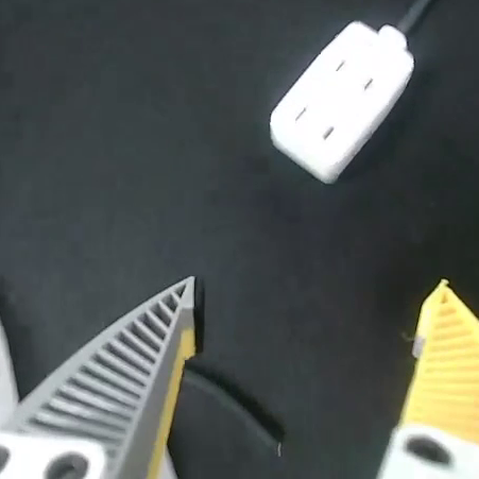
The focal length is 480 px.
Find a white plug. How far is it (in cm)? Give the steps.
Pixel: (331, 112)
Edges: (293, 159), (396, 29)
Apparent size = √((396 − 293)² + (159 − 29)²) = 166 px
Actual size ≈ 6.1 cm
Distance from the camera = focal length × actual size / apparent size = 480 × 6.1 / 166 = 17.6 cm
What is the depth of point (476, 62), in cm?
17.2
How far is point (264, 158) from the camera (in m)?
0.187
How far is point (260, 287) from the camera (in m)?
0.183
